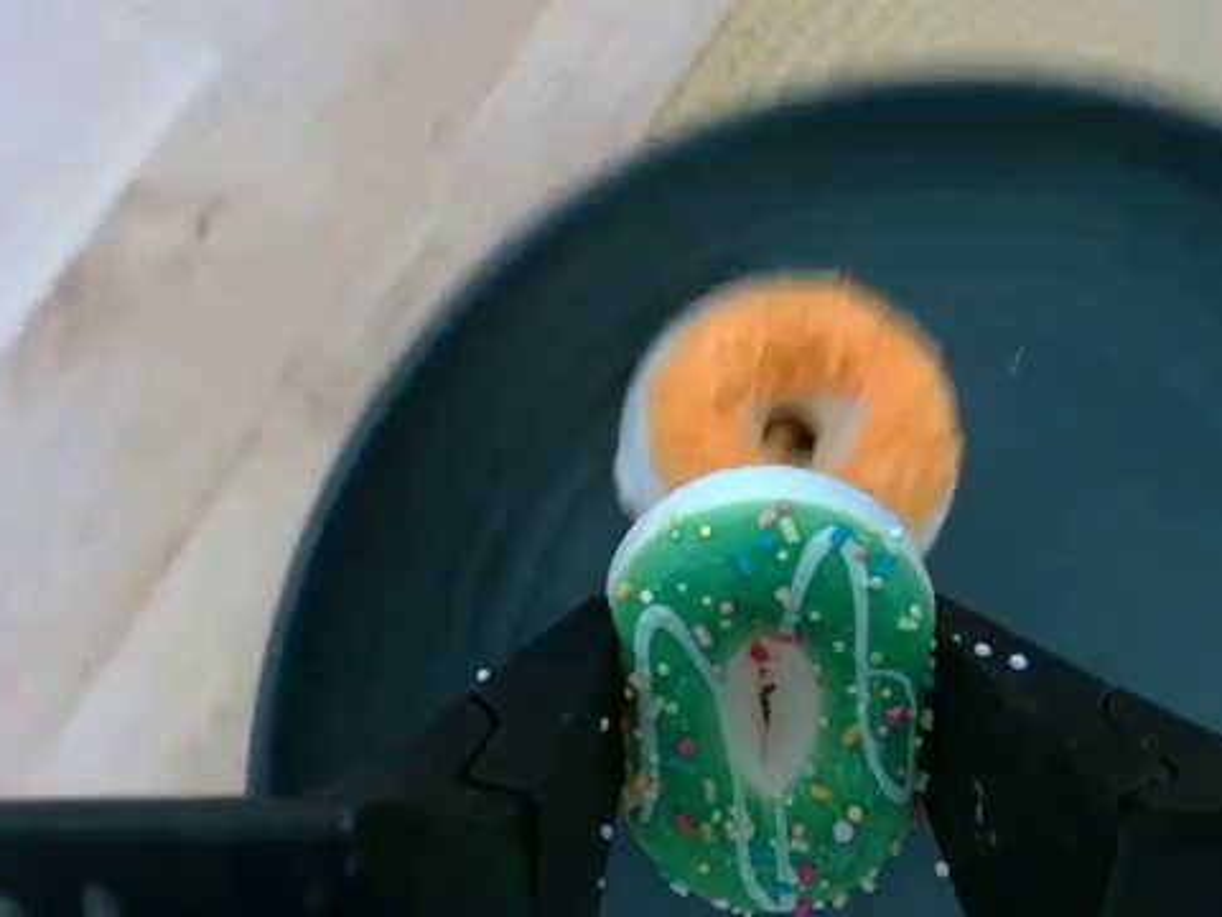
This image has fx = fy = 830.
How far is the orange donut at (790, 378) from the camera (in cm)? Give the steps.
Real span: about 4.6 cm
Opposite edges: (636, 383), (957, 417)
Span in pixels = sqrt((957 - 636)^2 + (417 - 383)^2) = 323 px
Distance from the camera = focal length * real span / span in pixels = 830 * 4.6 / 323 = 11.8 cm
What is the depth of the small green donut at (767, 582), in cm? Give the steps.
Real span: about 3.2 cm
Opposite edges: (627, 689), (925, 689)
Span in pixels = 925 - 627 = 298 px
Distance from the camera = focal length * real span / span in pixels = 830 * 3.2 / 298 = 8.9 cm
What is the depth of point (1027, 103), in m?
0.12
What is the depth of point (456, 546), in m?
0.12
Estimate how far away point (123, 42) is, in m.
0.15
